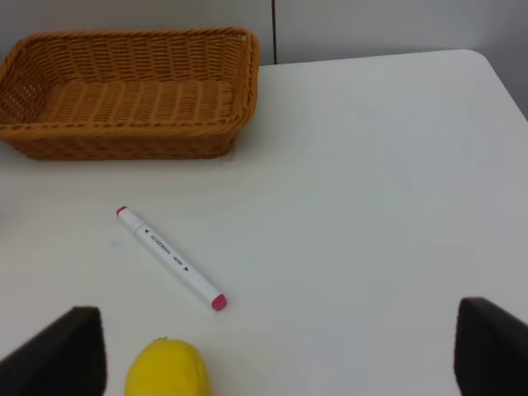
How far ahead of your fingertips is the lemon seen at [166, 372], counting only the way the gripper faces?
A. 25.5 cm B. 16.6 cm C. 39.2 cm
B
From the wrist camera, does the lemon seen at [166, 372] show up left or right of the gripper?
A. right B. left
B
